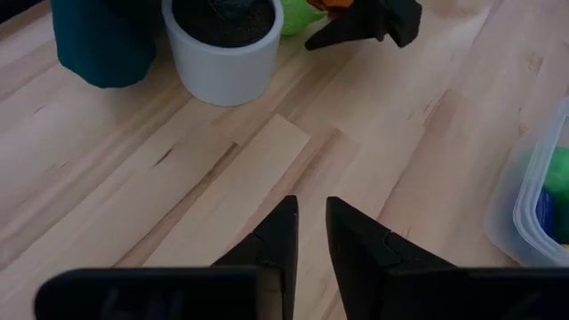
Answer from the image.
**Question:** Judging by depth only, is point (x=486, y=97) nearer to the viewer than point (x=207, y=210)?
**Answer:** Nope

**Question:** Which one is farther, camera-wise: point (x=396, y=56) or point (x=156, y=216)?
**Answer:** Point (x=396, y=56)

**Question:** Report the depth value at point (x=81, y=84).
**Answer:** ~25.7 centimetres

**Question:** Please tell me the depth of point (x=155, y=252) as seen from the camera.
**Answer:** ~22.3 centimetres

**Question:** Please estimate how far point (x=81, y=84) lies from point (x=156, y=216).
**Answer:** ~14.2 centimetres

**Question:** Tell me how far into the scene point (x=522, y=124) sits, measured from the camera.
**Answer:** ~33.6 centimetres

